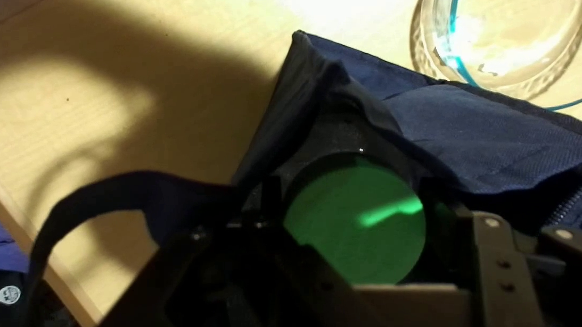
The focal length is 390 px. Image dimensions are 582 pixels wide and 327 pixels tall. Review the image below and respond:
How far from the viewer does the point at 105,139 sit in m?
0.379

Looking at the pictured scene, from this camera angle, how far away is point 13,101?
363mm

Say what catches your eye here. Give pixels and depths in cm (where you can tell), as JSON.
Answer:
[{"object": "bottle", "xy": [360, 229], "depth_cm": 14.6}, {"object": "bag strap", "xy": [110, 192]}]

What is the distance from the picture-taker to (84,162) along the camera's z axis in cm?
38.7

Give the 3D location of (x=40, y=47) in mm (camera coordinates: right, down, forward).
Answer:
(-228, -106, 346)

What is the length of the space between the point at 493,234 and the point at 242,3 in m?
0.292

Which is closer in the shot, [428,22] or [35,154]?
[428,22]

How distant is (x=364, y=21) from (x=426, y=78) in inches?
3.03

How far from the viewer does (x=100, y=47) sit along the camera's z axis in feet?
1.142

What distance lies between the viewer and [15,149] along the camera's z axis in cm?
38.0

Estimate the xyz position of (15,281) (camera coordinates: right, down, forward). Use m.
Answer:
(-0.456, 0.195, 0.635)

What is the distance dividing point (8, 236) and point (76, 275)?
10.19 inches

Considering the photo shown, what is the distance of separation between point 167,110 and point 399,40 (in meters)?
0.225

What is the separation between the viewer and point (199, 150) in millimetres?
386

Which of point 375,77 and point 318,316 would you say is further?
point 375,77

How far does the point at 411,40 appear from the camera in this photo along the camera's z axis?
0.354 meters

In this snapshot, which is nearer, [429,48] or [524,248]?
[524,248]

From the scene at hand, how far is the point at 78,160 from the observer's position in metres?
0.386
